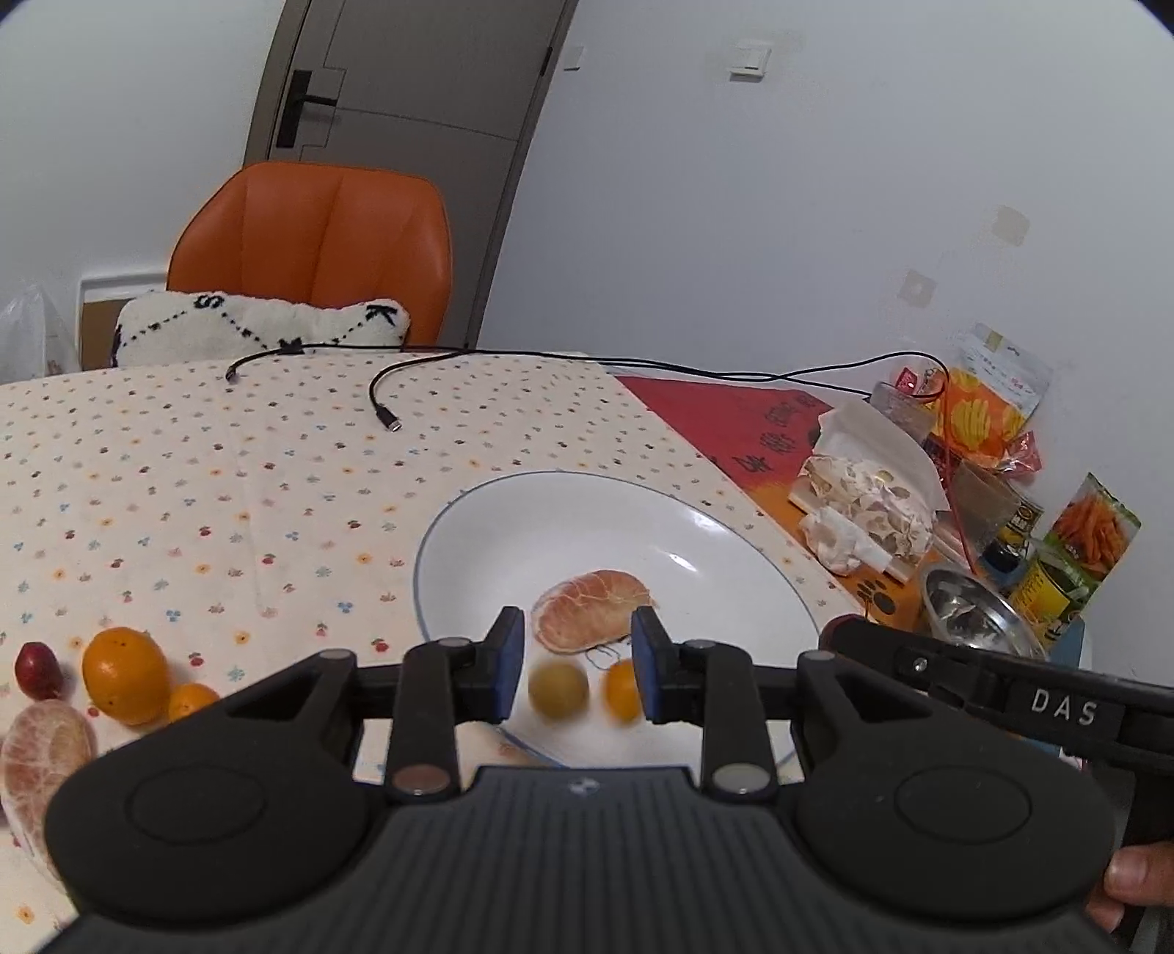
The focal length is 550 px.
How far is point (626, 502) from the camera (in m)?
0.335
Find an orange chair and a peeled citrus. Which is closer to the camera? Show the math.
Orange chair: at (316, 249), depth ≈ 75.6 cm
Peeled citrus: at (593, 611), depth ≈ 26.3 cm
Compare the depths: 26.3 < 75.6
Closer to the camera: peeled citrus
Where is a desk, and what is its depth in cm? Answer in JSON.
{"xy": [184, 477], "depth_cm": 27.3}
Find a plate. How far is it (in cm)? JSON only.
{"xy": [734, 543], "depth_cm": 32.5}
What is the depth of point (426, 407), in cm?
43.6
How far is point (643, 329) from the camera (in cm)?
124.4
